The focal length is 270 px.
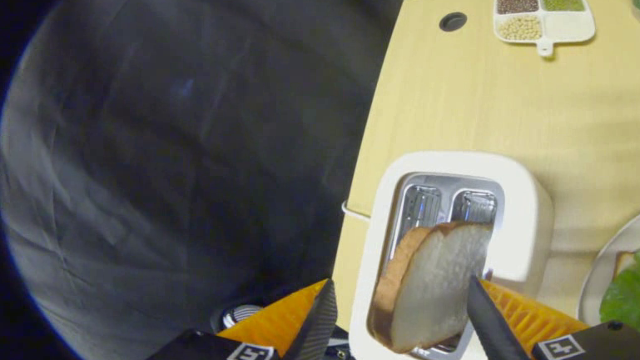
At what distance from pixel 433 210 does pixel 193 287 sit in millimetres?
692

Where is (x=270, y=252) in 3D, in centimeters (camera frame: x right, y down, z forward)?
(-14.4, 21.8, 71.5)

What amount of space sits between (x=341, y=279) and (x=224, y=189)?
1.105 ft

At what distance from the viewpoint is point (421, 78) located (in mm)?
406

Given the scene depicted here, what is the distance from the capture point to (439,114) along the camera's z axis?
1.190 feet

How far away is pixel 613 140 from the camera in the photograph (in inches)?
6.39

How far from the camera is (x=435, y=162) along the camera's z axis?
171 mm

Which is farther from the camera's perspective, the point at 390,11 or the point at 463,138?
the point at 390,11

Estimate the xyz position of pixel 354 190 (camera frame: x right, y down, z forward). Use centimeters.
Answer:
(6.0, 2.1, 47.5)

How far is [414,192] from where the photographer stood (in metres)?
0.19

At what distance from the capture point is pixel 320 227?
77.0 centimetres

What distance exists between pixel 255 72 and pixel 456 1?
446 mm

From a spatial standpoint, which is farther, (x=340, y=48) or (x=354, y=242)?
(x=340, y=48)

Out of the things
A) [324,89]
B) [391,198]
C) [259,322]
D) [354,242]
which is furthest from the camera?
[324,89]

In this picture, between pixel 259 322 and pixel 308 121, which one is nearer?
pixel 259 322

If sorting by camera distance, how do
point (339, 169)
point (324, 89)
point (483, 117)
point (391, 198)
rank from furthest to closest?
1. point (339, 169)
2. point (324, 89)
3. point (483, 117)
4. point (391, 198)

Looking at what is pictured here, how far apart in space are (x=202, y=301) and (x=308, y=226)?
1.337 ft

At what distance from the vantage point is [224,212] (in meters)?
0.62

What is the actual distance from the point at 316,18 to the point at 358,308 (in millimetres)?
637

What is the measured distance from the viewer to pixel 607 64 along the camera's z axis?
164mm

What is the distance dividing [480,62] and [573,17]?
0.18 m

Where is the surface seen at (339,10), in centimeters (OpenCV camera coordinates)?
(0.9, -46.2, 54.1)

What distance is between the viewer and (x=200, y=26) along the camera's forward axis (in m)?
0.43
